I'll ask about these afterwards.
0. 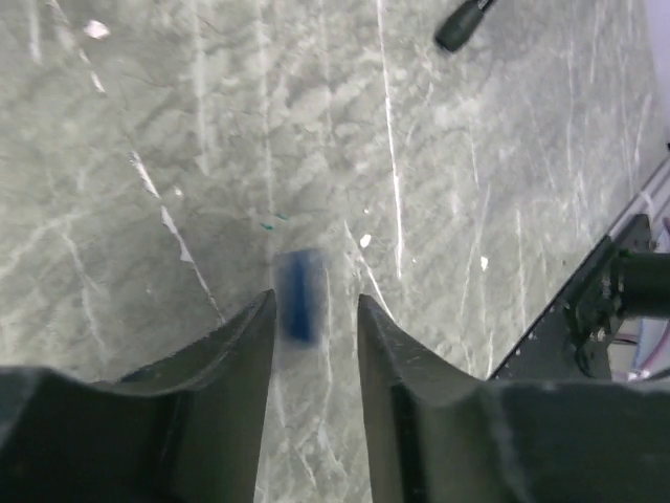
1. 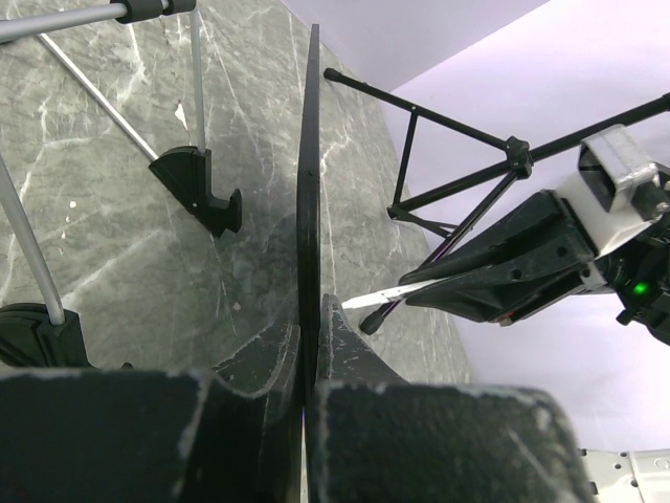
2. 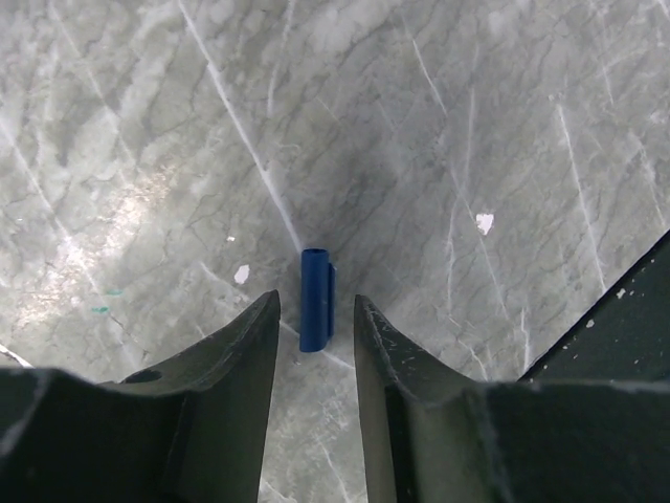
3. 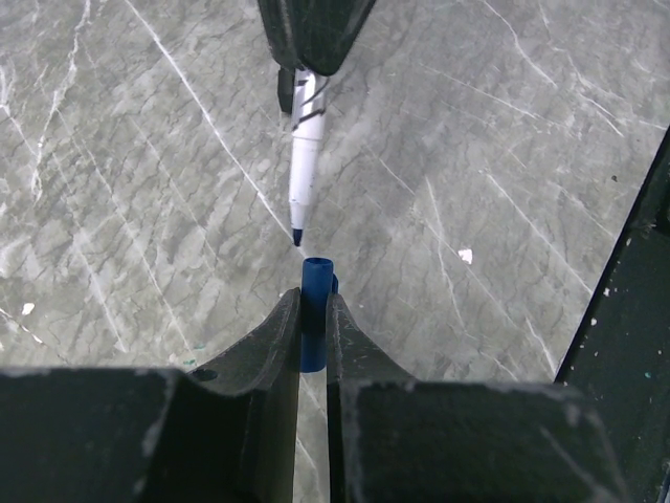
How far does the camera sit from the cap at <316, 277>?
5.5 inches.
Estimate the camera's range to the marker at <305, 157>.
4.9 inches.
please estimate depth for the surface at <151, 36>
11.3 inches.
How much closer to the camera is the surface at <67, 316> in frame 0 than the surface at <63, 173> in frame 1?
3.6 inches.
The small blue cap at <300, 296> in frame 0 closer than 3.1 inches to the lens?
No.
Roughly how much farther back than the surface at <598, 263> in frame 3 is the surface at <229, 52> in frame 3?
1.8 inches.
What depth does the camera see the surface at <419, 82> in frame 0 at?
9.4 inches.
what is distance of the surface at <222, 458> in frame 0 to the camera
3.1 inches.
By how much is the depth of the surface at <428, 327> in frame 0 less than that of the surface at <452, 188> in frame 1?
13.6 inches.
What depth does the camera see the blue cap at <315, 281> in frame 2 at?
6.5 inches.
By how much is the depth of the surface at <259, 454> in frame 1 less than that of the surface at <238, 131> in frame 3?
8.1 inches.
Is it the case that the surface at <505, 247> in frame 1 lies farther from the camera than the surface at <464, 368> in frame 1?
No.
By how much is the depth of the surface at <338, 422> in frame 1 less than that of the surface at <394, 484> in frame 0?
1.7 inches.
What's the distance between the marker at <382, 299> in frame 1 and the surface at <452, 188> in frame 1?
13.4 inches.
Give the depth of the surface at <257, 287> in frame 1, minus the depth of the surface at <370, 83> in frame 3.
2.2 inches.
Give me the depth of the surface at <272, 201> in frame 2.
6.4 inches.
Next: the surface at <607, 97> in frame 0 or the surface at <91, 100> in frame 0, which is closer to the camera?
The surface at <91, 100> in frame 0.
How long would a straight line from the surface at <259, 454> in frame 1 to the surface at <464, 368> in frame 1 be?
30.2 inches.
